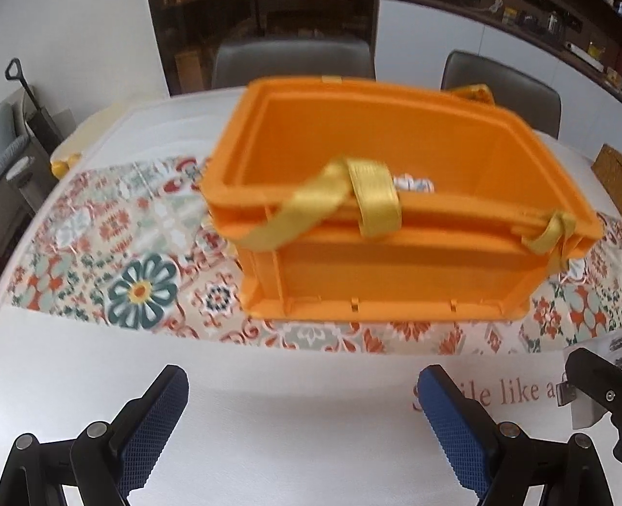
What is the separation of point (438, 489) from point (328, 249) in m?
0.212

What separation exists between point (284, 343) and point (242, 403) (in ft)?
0.211

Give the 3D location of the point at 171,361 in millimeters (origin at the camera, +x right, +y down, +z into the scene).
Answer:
(-126, 95, 236)

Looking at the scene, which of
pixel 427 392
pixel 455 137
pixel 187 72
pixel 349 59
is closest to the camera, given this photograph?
pixel 427 392

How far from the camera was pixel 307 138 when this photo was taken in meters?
0.303

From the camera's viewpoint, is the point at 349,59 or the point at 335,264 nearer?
the point at 335,264

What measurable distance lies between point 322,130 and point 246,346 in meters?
0.226

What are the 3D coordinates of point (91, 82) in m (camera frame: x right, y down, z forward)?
(-1.275, -1.064, 1.195)

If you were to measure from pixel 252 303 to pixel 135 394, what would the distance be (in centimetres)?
14.1

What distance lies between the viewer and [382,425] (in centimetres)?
20.5

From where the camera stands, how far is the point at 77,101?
126.8 centimetres

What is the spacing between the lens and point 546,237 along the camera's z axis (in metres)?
0.145

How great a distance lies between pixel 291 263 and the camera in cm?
21.1

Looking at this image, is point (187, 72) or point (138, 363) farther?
point (187, 72)

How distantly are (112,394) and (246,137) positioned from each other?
0.836 feet

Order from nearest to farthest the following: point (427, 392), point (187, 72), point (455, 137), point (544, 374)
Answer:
point (427, 392) < point (544, 374) < point (455, 137) < point (187, 72)

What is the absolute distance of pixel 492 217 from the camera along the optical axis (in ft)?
0.486

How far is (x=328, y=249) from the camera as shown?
0.196 meters

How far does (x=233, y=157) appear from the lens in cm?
17.8

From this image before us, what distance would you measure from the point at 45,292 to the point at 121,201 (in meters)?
0.173

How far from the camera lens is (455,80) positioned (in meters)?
0.585

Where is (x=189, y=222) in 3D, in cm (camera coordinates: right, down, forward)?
(-14.7, -3.9, 34.1)
